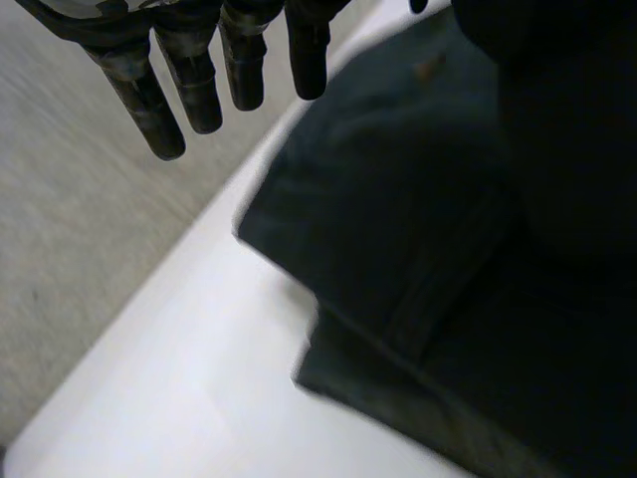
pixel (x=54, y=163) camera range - 20.0 inches
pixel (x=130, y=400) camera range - 13.4 inches
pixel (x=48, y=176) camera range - 19.9 inches
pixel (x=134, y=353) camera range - 16.2 inches
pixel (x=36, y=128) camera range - 19.5 inches
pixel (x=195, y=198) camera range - 23.9 inches
